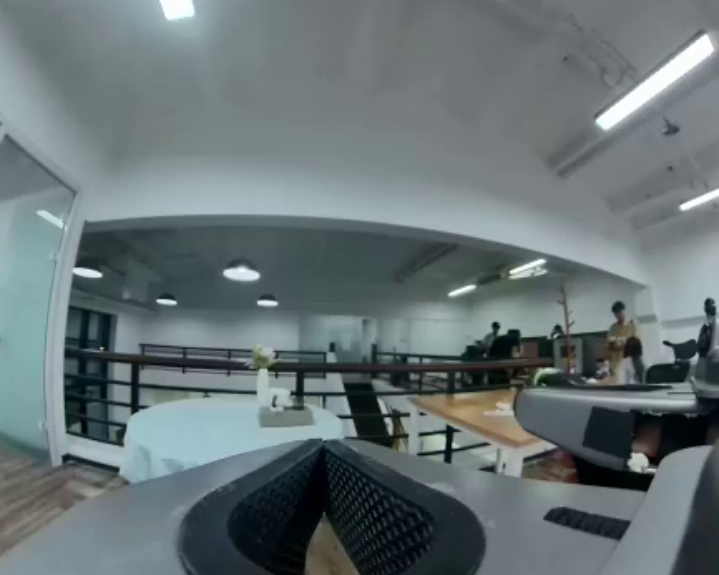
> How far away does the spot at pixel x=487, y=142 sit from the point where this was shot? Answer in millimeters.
roughly 2656 mm
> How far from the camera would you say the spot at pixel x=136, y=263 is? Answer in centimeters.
roughly 390.5 cm
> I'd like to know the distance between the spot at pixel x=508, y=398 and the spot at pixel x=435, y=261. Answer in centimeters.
roughly 466.4 cm
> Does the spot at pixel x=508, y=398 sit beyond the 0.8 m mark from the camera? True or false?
true
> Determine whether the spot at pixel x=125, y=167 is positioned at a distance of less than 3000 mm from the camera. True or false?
true
